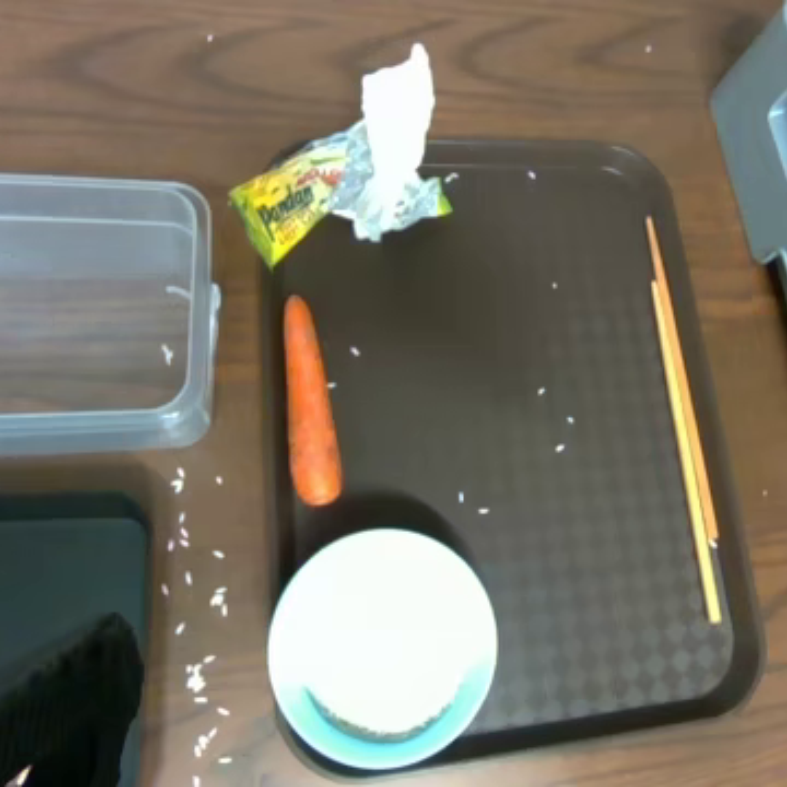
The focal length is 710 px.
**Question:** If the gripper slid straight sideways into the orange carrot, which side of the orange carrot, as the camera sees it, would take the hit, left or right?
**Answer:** right

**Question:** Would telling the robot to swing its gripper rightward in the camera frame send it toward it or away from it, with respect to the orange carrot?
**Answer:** away from it

